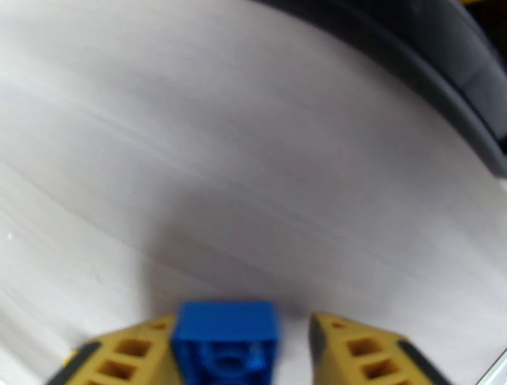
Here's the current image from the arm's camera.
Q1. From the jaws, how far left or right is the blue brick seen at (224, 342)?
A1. Left: 1.1 centimeters.

